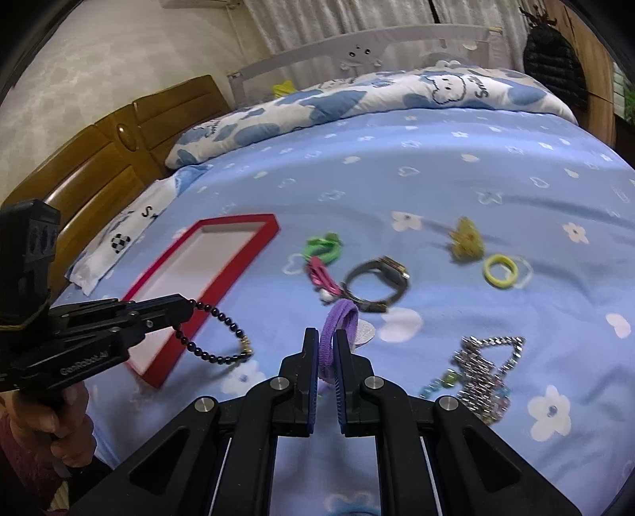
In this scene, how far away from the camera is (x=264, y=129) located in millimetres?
896

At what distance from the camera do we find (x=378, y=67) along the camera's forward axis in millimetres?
1078

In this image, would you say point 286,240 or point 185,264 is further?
point 185,264

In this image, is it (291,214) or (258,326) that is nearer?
(258,326)

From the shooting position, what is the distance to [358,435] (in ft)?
0.216

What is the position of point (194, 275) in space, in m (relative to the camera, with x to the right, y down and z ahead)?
(-0.202, 0.007, 0.347)

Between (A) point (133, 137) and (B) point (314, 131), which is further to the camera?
(A) point (133, 137)

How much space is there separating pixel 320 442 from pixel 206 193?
0.713 m

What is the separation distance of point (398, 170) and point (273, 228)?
24.2cm

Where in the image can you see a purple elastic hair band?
[337, 318]

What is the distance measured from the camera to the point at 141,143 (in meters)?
0.901

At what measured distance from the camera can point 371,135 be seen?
58.1cm

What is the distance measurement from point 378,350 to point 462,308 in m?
0.083

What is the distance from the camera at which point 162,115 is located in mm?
980

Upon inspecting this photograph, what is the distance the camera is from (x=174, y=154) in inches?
40.21

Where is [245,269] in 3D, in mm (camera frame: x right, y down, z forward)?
(-102, -2, 311)

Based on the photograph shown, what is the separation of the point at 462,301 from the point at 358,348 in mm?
101

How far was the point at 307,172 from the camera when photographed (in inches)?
19.76

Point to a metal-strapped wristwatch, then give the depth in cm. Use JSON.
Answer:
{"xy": [375, 284], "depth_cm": 23.4}
